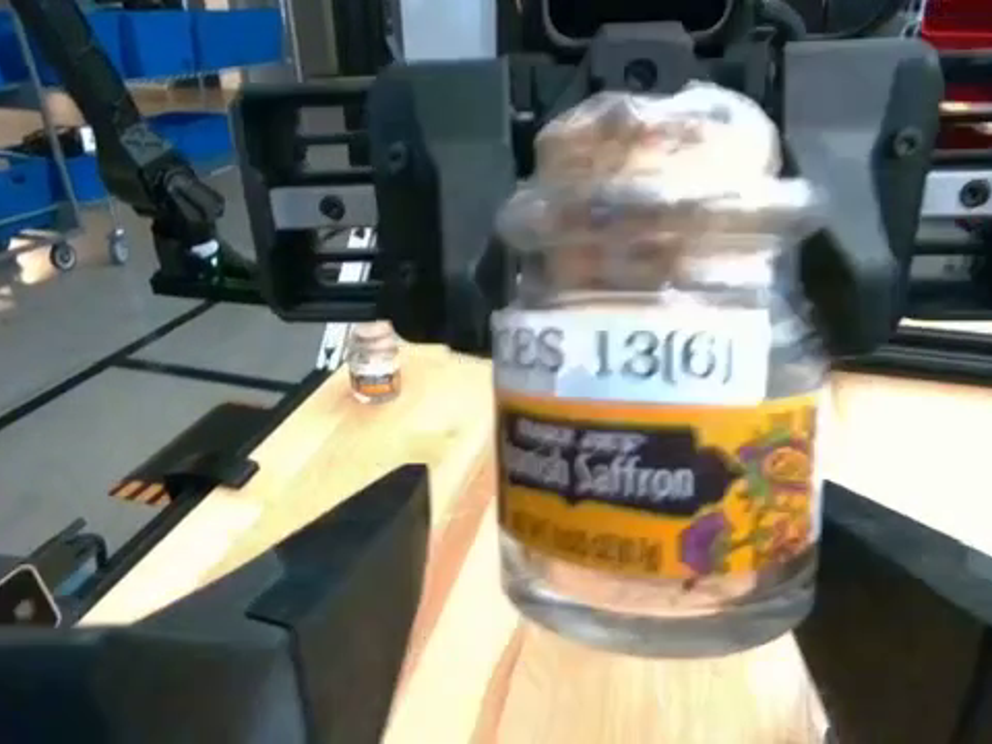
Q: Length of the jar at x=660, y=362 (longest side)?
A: 6.2 cm
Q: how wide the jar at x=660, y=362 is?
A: 3.8 cm
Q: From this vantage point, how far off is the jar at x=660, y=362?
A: 6.8 cm
